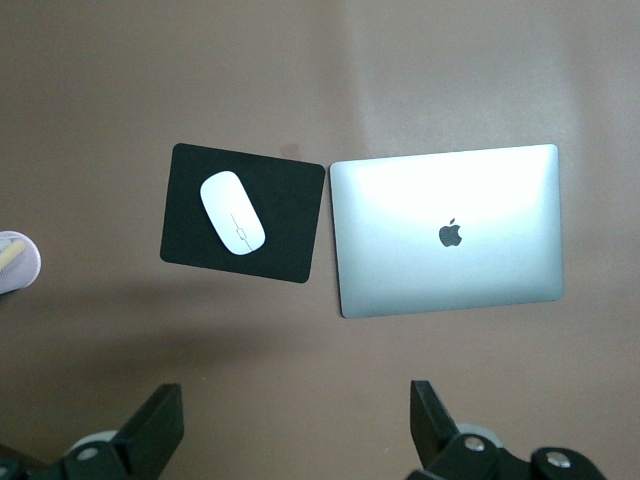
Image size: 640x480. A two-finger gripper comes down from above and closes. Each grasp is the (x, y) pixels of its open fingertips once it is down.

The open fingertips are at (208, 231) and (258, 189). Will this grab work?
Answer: Yes

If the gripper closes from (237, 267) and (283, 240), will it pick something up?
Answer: No

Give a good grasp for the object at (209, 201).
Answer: [[208, 225], [259, 199]]

